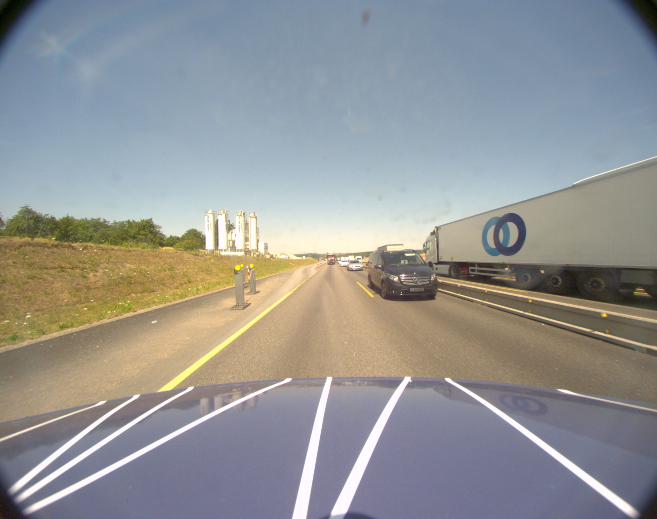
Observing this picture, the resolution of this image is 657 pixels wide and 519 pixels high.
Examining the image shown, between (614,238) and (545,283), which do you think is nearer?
(614,238)

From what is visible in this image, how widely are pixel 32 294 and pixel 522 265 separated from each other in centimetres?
1944

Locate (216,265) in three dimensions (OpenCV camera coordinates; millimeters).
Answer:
(-12045, 394, 24520)

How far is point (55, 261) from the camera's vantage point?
10.9m

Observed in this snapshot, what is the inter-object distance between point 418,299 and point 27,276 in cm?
1564

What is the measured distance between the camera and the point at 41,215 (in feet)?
200

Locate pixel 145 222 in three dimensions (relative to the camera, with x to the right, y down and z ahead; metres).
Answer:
(-63.49, -13.52, 79.26)

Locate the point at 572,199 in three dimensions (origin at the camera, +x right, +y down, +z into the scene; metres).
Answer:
(8.24, -2.12, 7.82)

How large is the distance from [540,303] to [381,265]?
6.20 metres

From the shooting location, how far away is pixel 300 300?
9.48m

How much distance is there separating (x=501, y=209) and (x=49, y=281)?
2035cm

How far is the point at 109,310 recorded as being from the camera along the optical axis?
31.7 feet

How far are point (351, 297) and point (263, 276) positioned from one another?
17.9 meters

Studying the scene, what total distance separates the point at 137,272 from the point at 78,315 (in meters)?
6.20

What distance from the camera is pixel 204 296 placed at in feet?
40.7

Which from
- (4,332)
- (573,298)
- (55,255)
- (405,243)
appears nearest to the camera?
(4,332)

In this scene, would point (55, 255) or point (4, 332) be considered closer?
point (4, 332)

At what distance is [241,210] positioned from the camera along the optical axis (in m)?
79.9

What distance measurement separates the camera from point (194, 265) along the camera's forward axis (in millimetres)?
20751

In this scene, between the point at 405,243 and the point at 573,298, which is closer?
the point at 573,298

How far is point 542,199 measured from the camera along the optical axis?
8.92 metres

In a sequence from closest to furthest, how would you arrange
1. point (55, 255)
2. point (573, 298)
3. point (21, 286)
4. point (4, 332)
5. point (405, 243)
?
point (4, 332) → point (573, 298) → point (21, 286) → point (55, 255) → point (405, 243)

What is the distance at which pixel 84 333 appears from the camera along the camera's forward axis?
20.4 ft
